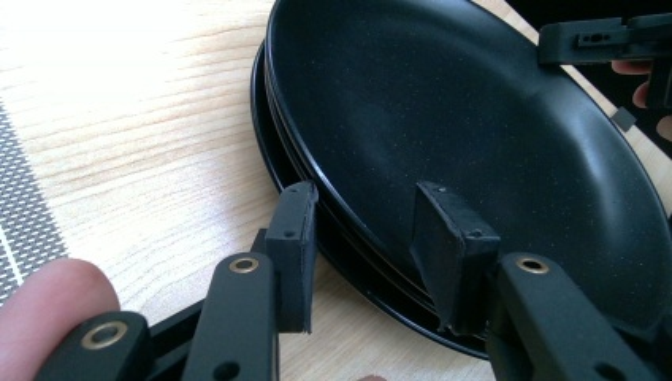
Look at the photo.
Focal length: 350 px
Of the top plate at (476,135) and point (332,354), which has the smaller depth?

point (332,354)

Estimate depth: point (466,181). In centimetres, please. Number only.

18.0

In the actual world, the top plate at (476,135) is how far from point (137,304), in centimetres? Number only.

18.5

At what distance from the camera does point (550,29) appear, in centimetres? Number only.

21.3

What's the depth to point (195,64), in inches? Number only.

6.7

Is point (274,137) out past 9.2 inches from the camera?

no

